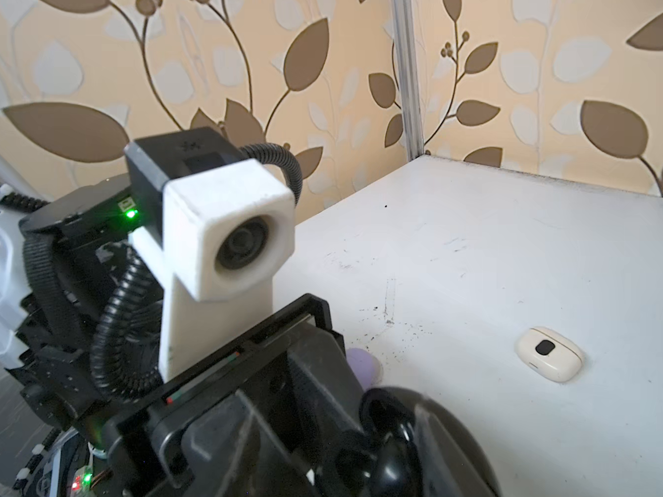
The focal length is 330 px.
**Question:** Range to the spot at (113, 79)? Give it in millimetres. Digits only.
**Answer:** 523

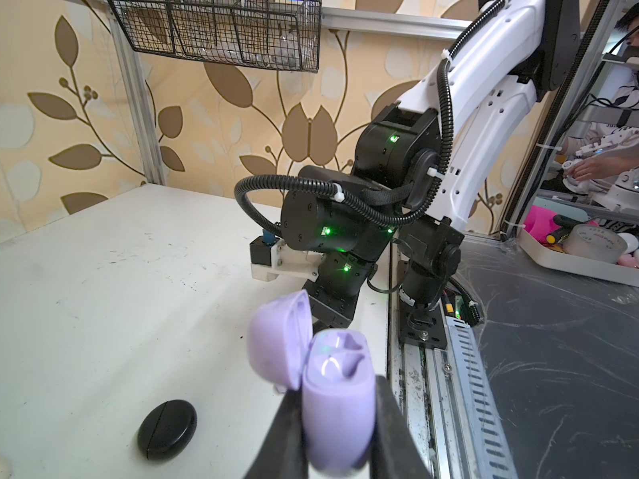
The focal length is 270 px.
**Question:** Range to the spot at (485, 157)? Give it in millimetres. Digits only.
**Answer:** 334

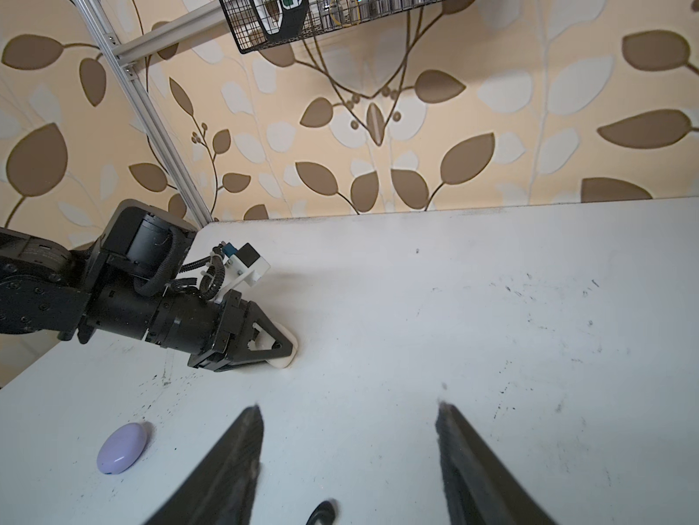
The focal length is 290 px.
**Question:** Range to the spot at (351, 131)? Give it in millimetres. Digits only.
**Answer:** 610

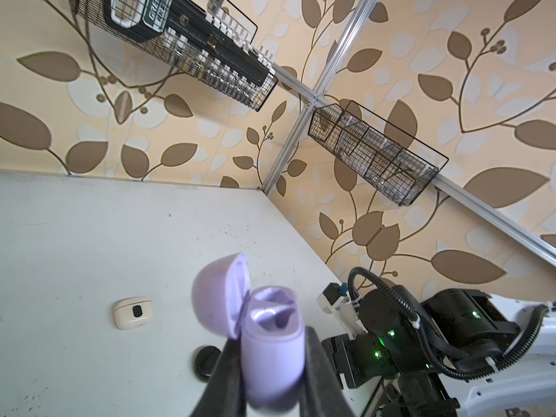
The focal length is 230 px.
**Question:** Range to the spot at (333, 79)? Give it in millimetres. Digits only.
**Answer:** 870

